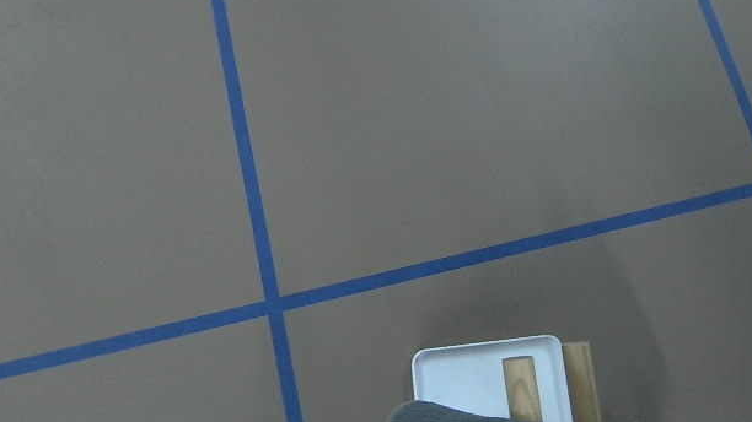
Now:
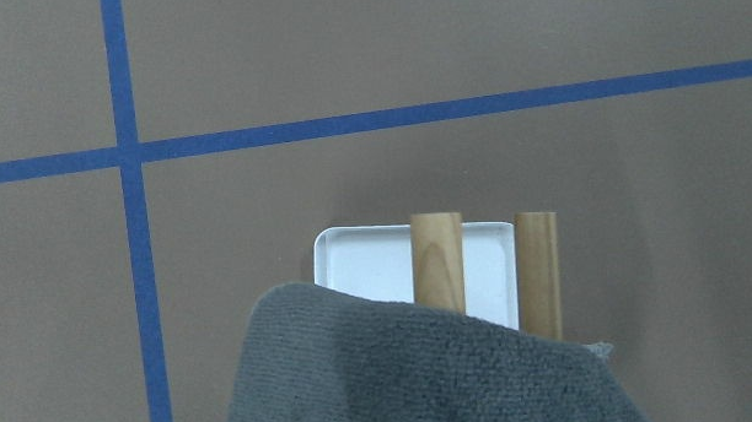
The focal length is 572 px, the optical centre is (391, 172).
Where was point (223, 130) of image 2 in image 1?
[338, 282]
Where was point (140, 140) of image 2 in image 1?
[281, 294]
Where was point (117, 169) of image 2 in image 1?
[266, 318]
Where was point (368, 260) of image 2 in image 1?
[451, 371]
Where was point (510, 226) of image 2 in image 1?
[554, 338]
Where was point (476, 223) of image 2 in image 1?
[527, 338]
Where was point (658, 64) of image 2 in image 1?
[648, 202]
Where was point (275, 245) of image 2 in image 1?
[383, 365]
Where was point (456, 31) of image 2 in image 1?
[497, 192]
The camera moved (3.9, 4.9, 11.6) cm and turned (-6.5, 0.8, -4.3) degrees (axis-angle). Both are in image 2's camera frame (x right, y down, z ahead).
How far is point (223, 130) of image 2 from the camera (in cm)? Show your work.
In image 1: (338, 282)
Lens distortion: small
Corrected for the turn = (338, 282) rotated by (6.5, -0.8, 4.3) degrees = (325, 212)
Disparity in x = 325 - 223 = 102 px
Pixels from centre = 325 - 391 = -66 px
Depth = (focal length × move right - pixels from centre × move ahead) / disparity = (572 × 3.9 - (-66) × 11.6) / 102 = (2230.8 - (-765.6)) / 102 = 2996.4 / 102 = 29.4 cm
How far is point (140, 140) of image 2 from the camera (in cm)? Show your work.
In image 1: (281, 294)
Lens distortion: small
Corrected for the turn = (281, 294) rotated by (6.5, -0.8, 4.3) degrees = (268, 219)
Disparity in x = 268 - 140 = 128 px
Pixels from centre = 268 - 391 = -123 px
Depth = (focal length × move right - pixels from centre × move ahead) / disparity = (572 × 3.9 - (-123) × 11.6) / 128 = (2230.8 - (-1426.8)) / 128 = 3657.6 / 128 = 28.6 cm
